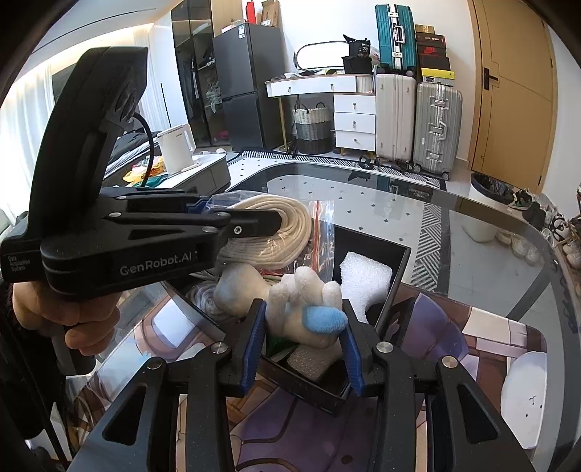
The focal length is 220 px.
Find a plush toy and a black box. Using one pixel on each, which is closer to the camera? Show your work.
Plush toy: at (303, 307), depth ≈ 10.9 cm
Black box: at (327, 395), depth ≈ 8.7 cm
Comparison: 8.7 < 10.9
Closer: black box
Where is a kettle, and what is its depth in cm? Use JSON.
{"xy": [176, 141], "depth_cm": 82.0}
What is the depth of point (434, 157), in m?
1.33
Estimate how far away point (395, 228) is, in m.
0.32
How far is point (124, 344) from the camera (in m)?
0.17
